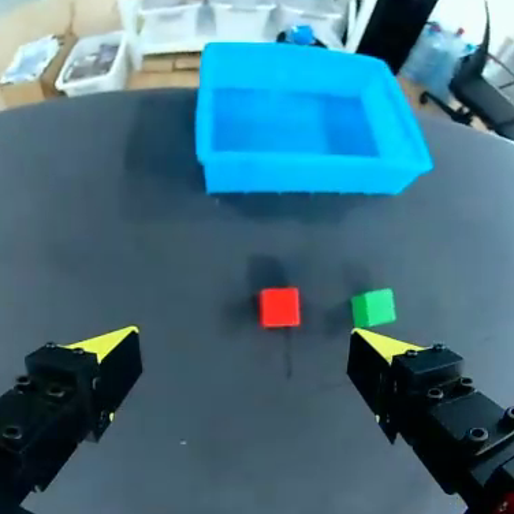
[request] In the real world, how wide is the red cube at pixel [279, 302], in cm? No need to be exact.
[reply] 3 centimetres
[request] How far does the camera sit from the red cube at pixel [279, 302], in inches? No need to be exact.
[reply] 9 inches
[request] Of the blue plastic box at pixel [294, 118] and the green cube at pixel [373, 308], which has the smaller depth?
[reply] The green cube
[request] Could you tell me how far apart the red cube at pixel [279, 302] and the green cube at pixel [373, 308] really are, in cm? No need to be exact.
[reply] 9 centimetres
